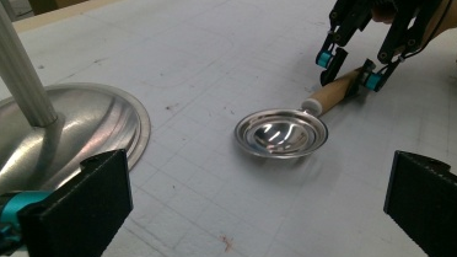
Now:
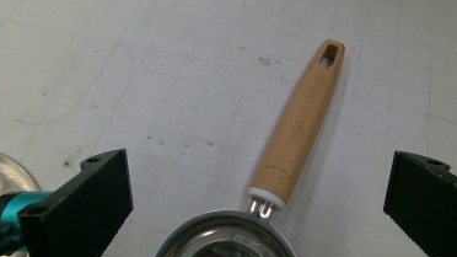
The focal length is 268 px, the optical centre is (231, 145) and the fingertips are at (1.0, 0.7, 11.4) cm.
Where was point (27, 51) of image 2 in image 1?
[156, 53]
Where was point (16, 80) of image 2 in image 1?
[146, 64]
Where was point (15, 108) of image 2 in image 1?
[142, 76]
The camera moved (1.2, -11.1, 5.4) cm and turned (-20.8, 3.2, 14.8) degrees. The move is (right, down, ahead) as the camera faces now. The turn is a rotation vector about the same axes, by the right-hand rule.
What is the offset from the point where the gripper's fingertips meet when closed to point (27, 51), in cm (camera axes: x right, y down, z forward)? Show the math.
Match in image 1: (156, 53)
Lens distortion: small
Corrected for the turn = (156, 53) rotated by (20.8, -3.2, -14.8) degrees = (81, -48)
Disparity in y = -48 - 51 = -99 px
Pixels from centre = -48 - 145 = -193 px
Depth = (focal length × move down - pixels from centre × move ahead) / disparity = (268 × (-11.1) - (-193) × 5.4) / (-99) = (-2974.8 - (-1042.2)) / (-99) = -1932.6 / (-99) = 19.5 cm
Right of the camera ≈ -15.0 cm
Down from the camera ≈ -6.9 cm
Offset = (right, down, depth) - fingertips = (-15.0, -6.9, 19.5) - (1.0, 0.7, 11.4) = (-16.0, -7.6, 8.1) cm
Between the fingers? no
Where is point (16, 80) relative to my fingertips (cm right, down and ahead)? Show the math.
Match in image 1: (146, 64)
Lens distortion: small
Corrected for the turn = (146, 64) rotated by (20.8, -3.2, -14.8) degrees = (75, -29)
Disparity in y = -29 - 80 = -109 px
Pixels from centre = -29 - 145 = -174 px
Depth = (focal length × move down - pixels from centre × move ahead) / disparity = (268 × (-11.1) - (-174) × 5.4) / (-109) = (-2974.8 - (-939.6)) / (-109) = -2035.2 / (-109) = 18.7 cm
Right of the camera ≈ -15.2 cm
Down from the camera ≈ -4.6 cm
Offset = (right, down, depth) - fingertips = (-15.2, -4.6, 18.7) - (1.0, 0.7, 11.4) = (-16.2, -5.3, 7.3) cm
Between the fingers? no
